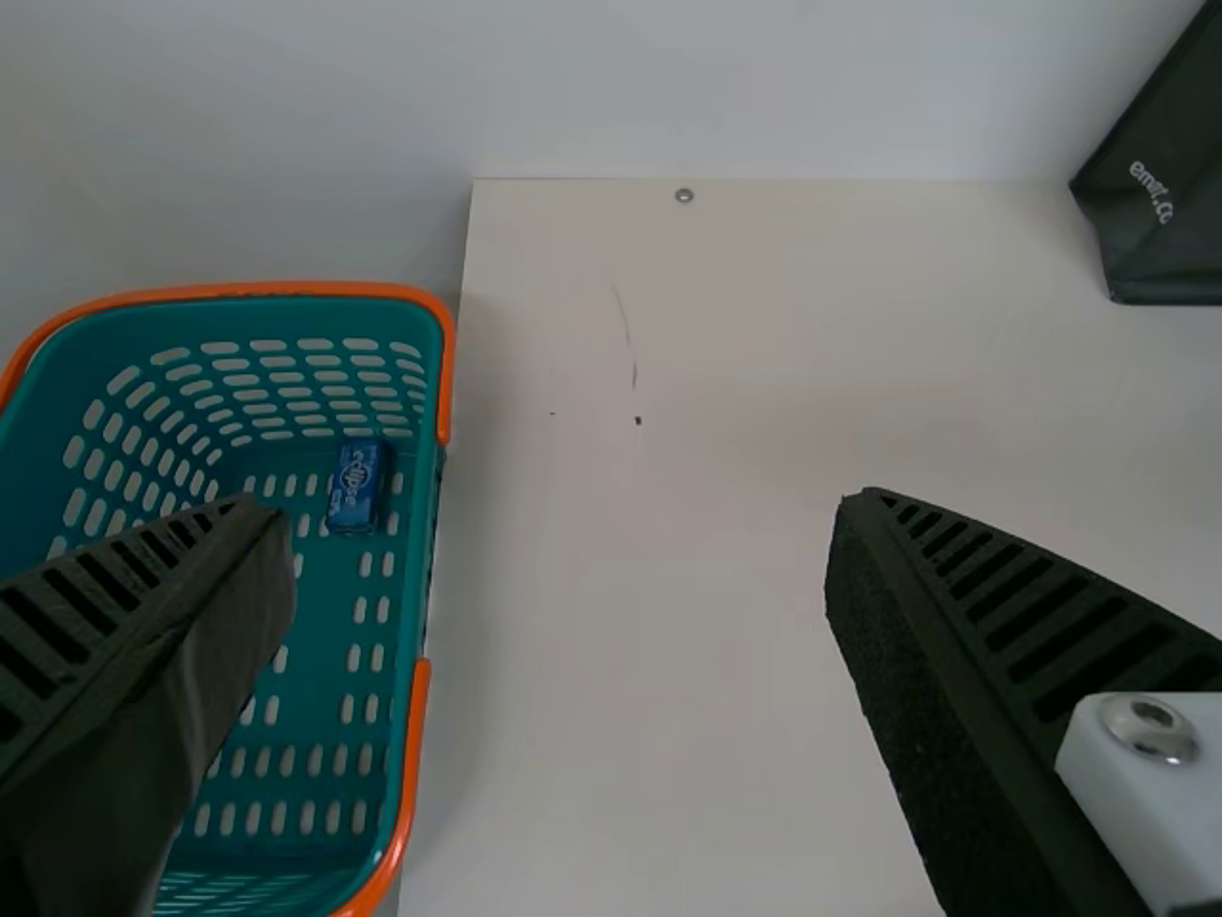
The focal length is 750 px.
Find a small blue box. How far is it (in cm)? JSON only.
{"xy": [363, 463], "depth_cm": 62.1}
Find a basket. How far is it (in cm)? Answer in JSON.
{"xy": [193, 396], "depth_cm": 56.7}
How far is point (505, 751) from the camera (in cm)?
41.0
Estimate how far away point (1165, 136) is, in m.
0.50
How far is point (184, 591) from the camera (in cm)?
9.0
